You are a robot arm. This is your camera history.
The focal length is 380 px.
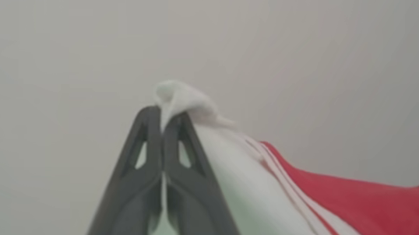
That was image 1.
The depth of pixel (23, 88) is 33.3 cm.
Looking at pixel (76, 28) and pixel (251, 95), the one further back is pixel (251, 95).
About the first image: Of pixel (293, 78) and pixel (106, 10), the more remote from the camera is pixel (293, 78).
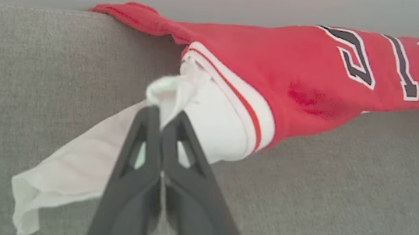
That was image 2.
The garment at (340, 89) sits 19.7 cm from the camera.
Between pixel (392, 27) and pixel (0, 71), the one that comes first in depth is pixel (0, 71).
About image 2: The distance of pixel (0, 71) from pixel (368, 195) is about 26.1 cm.
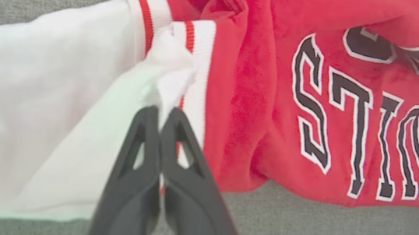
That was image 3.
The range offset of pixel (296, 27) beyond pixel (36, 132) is 4.9 cm.
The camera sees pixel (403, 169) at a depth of 23.9 cm.
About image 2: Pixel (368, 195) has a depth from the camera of 29.0 cm.
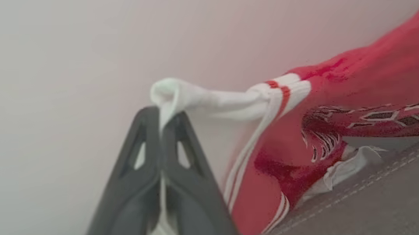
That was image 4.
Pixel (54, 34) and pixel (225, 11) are 12.6 cm apart.
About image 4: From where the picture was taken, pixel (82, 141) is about 31.8 cm away.
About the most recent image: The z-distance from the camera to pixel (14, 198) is 34.0 cm.
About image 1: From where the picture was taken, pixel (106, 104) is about 36.4 cm away.
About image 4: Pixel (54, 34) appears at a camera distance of 24.4 cm.
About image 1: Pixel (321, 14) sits 38.7 cm from the camera.
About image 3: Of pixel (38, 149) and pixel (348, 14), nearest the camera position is pixel (38, 149).
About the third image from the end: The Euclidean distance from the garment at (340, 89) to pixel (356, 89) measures 1.1 cm.
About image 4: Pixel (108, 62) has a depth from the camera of 27.4 cm.
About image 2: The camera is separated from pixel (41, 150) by 19.7 cm.
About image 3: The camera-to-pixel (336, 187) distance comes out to 19.8 cm.
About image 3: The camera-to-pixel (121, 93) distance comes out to 11.5 cm.
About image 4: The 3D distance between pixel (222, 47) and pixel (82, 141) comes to 14.1 cm.
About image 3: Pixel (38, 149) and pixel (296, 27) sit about 12.5 cm from each other.
